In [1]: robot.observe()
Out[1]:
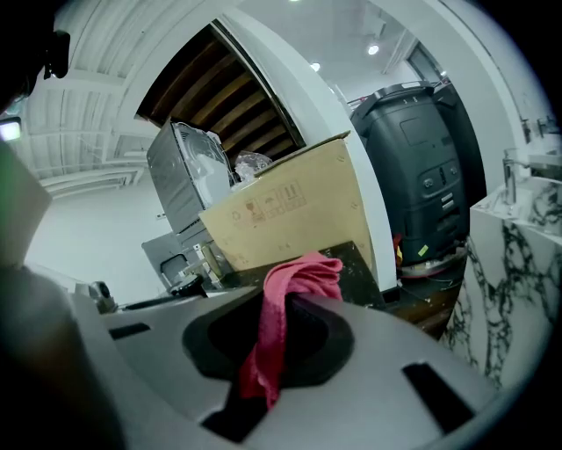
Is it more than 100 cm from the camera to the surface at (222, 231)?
no

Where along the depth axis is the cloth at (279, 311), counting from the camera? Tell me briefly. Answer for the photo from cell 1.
Its depth is about 8 cm.

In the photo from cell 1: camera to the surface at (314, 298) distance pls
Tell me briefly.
It's about 8 cm away.

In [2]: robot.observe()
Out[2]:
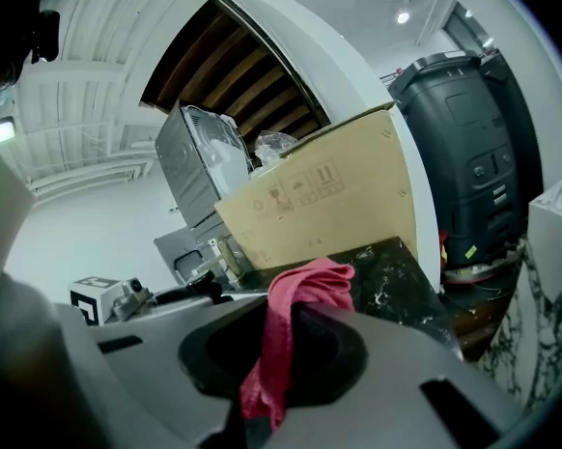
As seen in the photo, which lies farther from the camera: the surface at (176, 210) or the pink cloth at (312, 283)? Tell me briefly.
The farther one is the surface at (176, 210).

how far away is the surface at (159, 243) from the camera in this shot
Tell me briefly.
That's 175 cm.

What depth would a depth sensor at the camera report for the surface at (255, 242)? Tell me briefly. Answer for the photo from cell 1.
Around 42 cm.

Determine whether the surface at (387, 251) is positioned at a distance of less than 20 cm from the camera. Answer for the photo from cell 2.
no

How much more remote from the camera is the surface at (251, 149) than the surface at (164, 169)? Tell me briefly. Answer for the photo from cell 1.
About 103 cm further away.

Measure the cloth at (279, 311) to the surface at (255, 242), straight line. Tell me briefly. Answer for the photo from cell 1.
Straight line: 34 cm.

